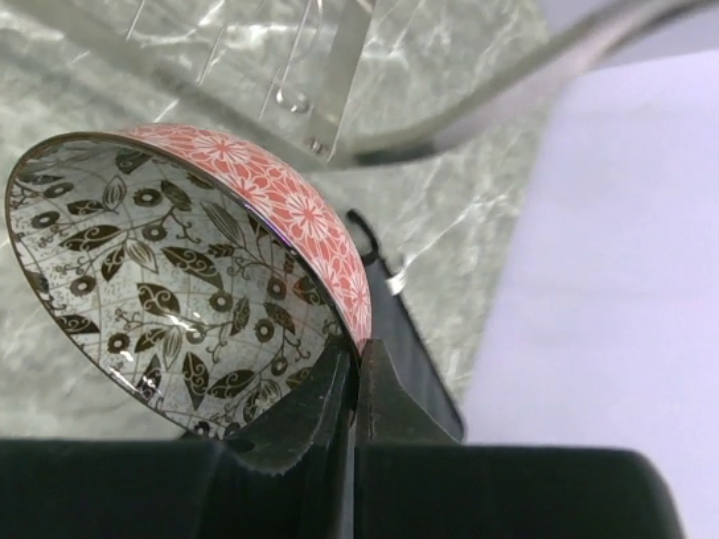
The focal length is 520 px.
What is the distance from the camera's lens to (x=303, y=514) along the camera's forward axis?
5.1 centimetres

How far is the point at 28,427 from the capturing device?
27.0 cm

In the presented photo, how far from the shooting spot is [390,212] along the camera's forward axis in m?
0.446

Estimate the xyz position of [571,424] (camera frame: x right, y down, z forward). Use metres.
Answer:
(0.208, 0.152, 0.496)

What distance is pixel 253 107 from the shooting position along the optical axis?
345 mm

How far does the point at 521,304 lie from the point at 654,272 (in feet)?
0.459

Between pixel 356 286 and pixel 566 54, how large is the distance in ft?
0.478

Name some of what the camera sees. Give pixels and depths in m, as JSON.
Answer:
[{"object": "dark grey-white bowl", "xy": [181, 275], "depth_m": 0.184}]

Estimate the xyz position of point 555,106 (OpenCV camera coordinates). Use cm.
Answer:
(25.2, -21.0, 66.3)

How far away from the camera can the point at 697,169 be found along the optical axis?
515mm

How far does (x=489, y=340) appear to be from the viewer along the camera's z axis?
1.907ft

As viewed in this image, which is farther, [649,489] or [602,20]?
[602,20]

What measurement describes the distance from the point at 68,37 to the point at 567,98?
57.4cm

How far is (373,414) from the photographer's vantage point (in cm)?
8.8

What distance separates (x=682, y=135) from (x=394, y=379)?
0.570 meters

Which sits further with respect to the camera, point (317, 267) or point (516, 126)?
point (516, 126)

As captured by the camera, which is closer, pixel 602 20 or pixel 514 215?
pixel 602 20

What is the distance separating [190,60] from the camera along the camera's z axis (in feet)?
1.029
